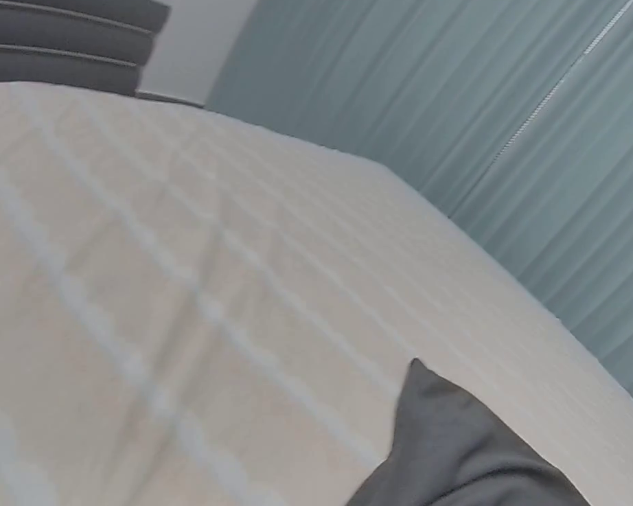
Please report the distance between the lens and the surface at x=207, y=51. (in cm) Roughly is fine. approximately 203 cm
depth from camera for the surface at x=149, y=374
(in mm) approximately 176 mm
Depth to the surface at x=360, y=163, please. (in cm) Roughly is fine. approximately 114 cm
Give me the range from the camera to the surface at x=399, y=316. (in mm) approximately 381 mm
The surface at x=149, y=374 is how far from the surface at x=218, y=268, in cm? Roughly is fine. approximately 12 cm
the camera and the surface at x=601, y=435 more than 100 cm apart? no
